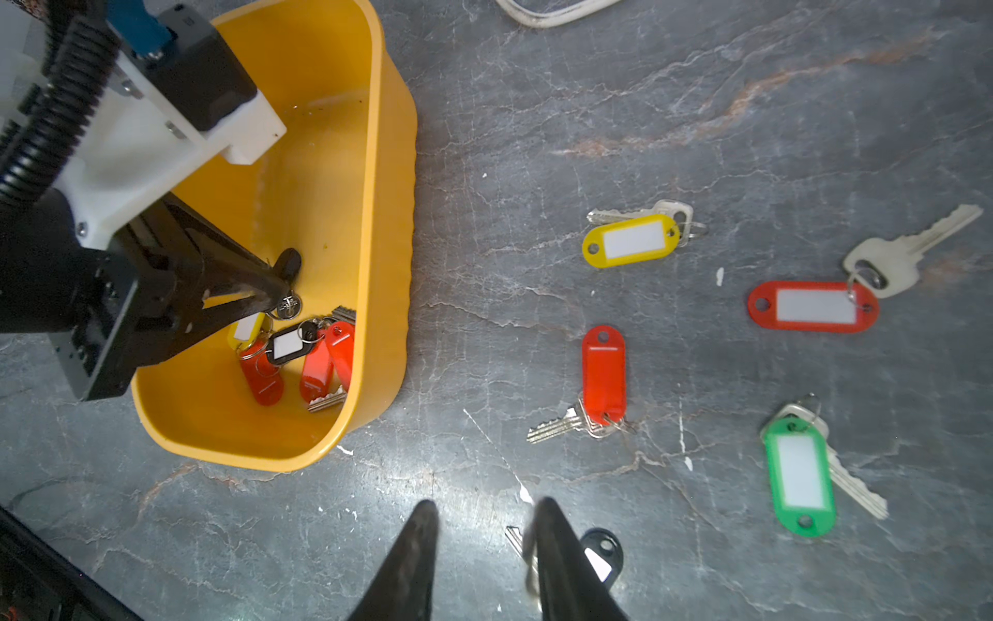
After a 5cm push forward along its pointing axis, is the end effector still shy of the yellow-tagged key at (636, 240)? yes
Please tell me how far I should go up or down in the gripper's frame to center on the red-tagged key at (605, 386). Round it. Shift 3cm down.
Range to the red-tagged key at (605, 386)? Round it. That's 19cm.
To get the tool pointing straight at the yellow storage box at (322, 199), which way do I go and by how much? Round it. Shift it 12cm left and 4cm up.
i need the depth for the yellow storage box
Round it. Depth: 26cm.
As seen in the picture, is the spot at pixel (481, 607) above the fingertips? No.
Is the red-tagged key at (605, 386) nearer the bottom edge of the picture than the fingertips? No.
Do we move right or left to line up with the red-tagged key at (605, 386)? Confirmed: right.
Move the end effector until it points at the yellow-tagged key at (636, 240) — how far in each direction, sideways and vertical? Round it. 8cm right and 3cm up.
